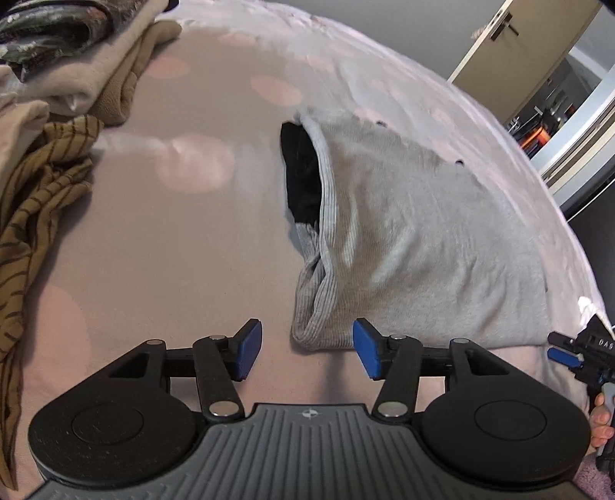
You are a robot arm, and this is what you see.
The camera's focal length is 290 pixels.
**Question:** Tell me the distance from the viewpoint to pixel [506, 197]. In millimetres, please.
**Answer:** Roughly 446mm.

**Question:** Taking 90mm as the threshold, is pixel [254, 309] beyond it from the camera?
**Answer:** Yes.

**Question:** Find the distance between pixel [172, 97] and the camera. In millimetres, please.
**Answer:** Roughly 240mm.

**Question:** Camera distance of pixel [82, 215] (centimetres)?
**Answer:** Roughly 15.2cm.

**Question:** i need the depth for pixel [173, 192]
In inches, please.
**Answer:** Roughly 7.5in.

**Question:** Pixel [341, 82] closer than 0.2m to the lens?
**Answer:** No.

